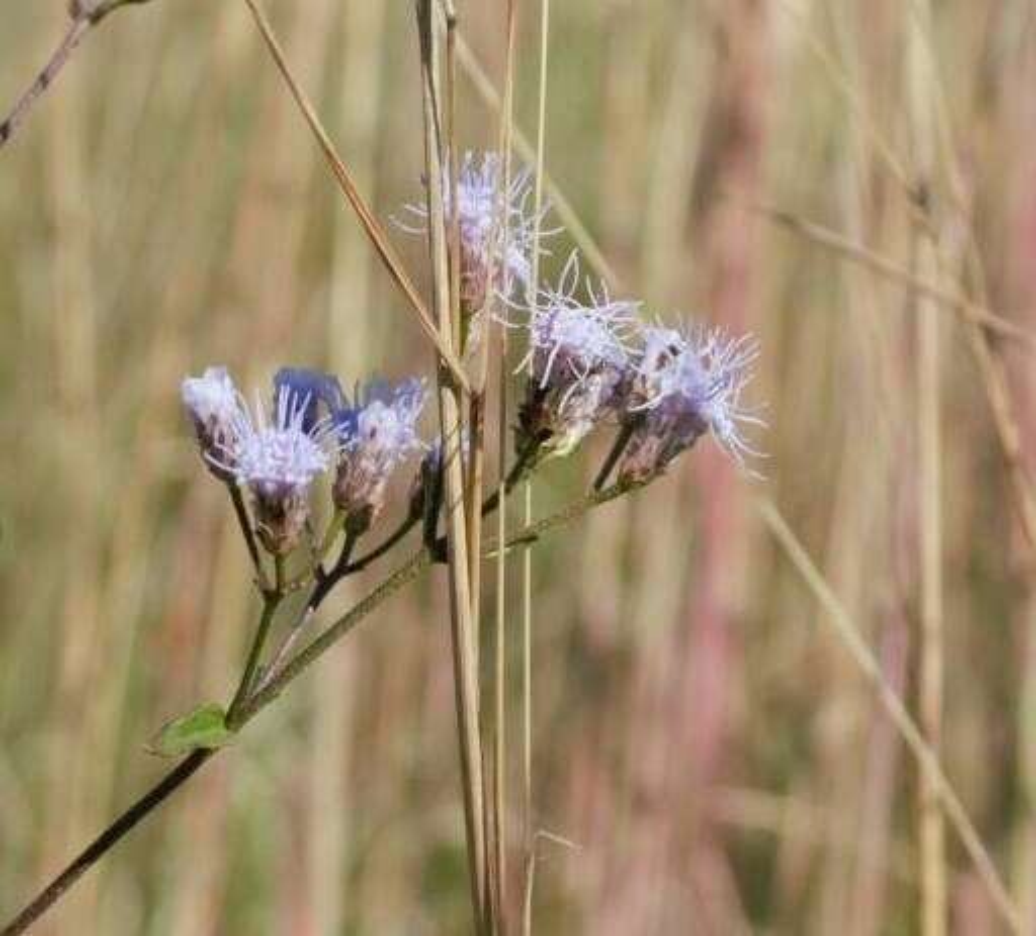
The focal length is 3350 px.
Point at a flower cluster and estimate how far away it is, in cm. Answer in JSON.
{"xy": [551, 413], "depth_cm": 20.6}
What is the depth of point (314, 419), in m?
0.211
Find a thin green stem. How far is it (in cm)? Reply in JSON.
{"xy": [257, 643], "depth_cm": 19.4}
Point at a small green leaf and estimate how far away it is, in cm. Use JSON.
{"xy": [193, 732], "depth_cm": 19.4}
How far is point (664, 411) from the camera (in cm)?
20.9
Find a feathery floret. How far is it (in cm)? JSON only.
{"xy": [573, 362], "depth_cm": 20.8}
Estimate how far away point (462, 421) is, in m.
0.206
